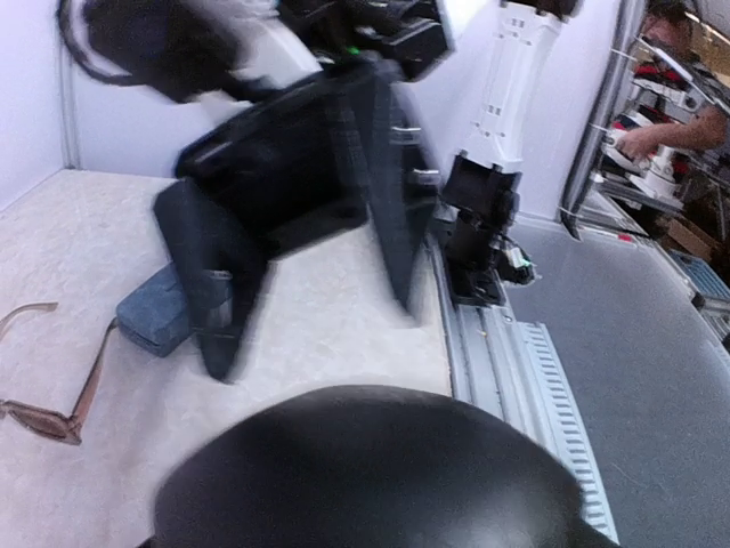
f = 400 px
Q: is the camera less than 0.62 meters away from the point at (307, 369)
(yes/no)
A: Yes
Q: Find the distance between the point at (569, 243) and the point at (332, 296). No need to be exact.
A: 0.46 meters
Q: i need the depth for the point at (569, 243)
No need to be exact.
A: 0.66 meters
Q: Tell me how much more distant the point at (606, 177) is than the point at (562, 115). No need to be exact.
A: 0.46 meters
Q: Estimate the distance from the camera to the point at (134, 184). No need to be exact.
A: 0.60 meters
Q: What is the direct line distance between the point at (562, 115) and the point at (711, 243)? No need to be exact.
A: 2.54 meters
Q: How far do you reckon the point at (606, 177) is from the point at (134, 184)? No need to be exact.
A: 1.26 meters
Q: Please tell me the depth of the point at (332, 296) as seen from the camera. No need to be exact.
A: 0.45 meters
